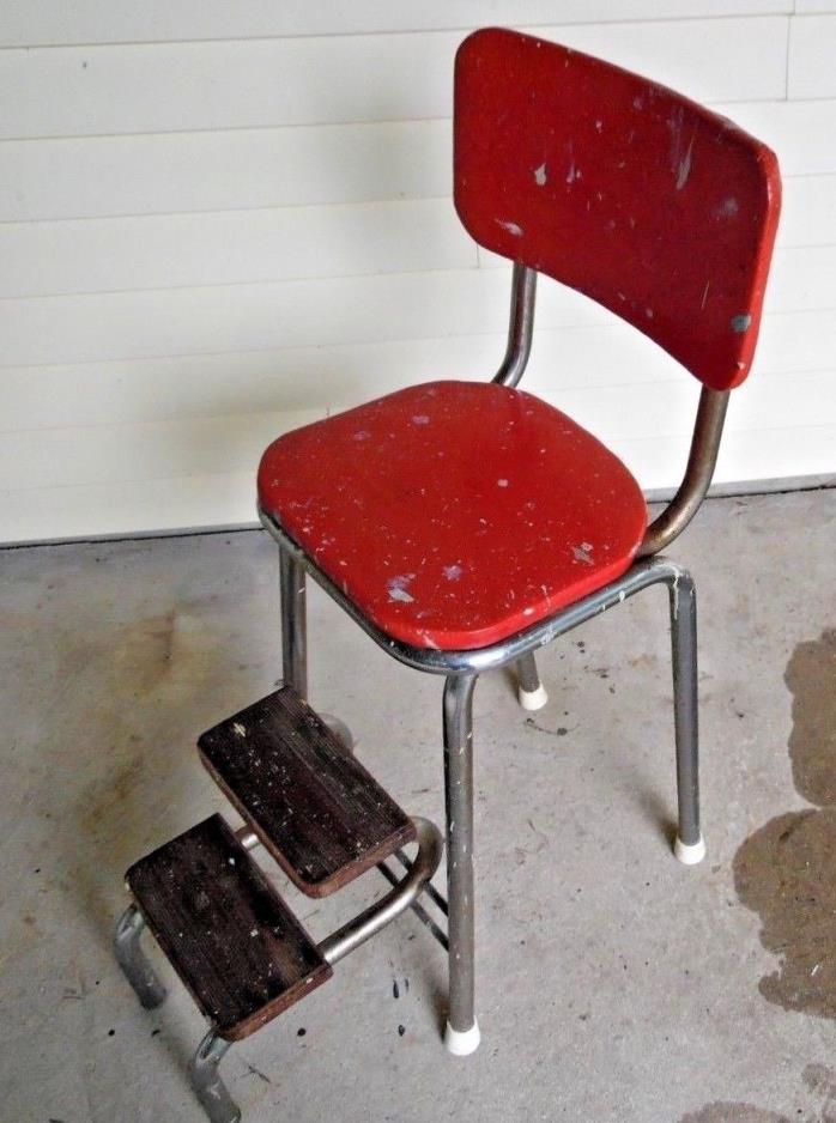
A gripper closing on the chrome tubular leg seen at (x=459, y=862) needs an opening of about 0.02 m.
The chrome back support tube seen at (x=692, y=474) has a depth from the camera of 1.62 m.
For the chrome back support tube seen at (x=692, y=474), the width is 0.03 m.
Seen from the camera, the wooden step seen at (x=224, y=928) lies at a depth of 1.71 m.
